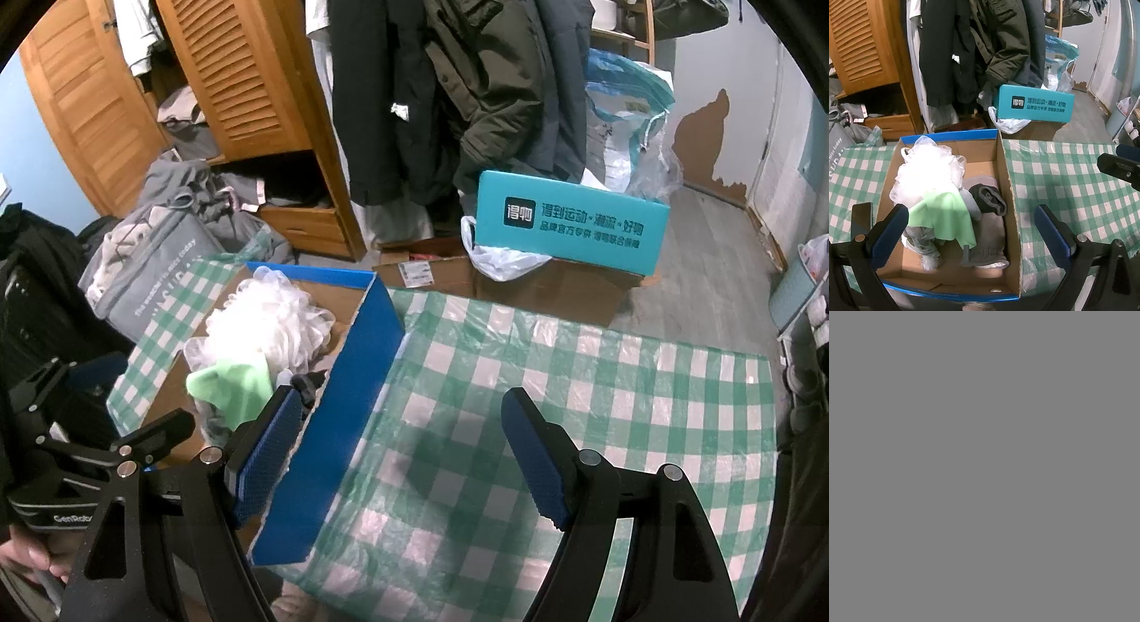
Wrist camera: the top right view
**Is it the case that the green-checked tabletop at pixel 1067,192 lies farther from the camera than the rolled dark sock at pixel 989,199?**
yes

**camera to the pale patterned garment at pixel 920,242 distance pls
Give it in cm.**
21.8

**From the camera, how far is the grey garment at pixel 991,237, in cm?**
24.0

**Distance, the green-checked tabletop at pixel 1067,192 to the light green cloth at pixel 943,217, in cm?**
32.7

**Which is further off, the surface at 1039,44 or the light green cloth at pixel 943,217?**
surface at 1039,44

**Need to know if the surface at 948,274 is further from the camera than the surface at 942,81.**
no

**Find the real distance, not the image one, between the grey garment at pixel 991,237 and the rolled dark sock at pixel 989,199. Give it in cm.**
6.8

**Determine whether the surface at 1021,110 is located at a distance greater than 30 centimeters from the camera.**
yes

